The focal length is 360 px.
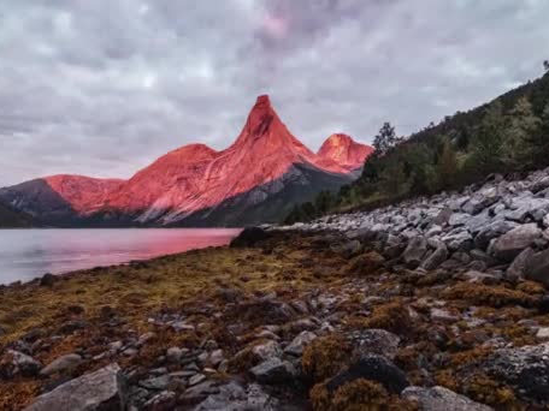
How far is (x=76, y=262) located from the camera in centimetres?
4070

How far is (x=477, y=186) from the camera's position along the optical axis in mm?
34170

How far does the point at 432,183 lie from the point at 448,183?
6748 millimetres

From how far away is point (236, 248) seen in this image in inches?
1541

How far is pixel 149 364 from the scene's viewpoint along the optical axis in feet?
19.0

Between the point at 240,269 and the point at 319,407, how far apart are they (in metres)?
17.4

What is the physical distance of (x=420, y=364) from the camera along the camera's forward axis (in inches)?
193

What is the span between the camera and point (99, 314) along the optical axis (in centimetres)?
1054

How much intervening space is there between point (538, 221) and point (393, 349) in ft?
27.6

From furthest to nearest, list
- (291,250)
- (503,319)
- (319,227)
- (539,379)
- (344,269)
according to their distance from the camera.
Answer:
(319,227), (291,250), (344,269), (503,319), (539,379)

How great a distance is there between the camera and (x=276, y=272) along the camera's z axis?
61.2 feet

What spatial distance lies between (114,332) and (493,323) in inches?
303

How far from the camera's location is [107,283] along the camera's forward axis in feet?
62.8

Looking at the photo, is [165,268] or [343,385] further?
[165,268]

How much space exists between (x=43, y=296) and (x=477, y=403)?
18.0 meters

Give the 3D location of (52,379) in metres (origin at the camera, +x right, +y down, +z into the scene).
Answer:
(-3.61, 2.83, 5.48)

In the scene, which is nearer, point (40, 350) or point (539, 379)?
point (539, 379)

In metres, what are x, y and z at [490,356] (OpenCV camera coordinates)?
(2.68, 1.89, 4.69)

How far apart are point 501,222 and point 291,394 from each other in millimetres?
10009

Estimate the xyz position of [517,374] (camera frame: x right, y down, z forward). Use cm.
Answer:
(264, 186, 415)

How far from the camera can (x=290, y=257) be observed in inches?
981

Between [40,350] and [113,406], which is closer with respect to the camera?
[113,406]

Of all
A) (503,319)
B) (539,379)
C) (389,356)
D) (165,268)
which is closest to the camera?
(539,379)
